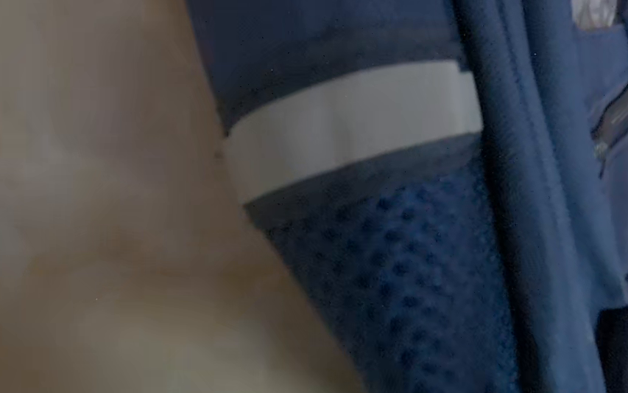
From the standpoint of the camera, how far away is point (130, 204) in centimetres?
12.6

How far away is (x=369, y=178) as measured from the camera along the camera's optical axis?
0.250 ft

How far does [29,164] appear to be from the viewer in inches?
4.57

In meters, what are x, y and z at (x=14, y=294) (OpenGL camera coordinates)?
(-0.054, -0.016, -0.116)

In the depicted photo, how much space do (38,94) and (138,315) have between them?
1.88 inches

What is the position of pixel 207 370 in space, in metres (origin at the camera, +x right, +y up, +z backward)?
(-0.023, -0.038, -0.135)

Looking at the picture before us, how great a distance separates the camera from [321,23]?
7.1cm

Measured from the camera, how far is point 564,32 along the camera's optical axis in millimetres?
92

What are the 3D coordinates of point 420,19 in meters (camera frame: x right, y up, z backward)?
(0.016, 0.026, -0.073)

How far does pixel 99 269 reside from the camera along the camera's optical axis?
123mm

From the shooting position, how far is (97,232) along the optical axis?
123 millimetres

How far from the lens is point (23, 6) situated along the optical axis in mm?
115

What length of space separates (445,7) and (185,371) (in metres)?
0.099

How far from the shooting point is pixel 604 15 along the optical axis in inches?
5.49
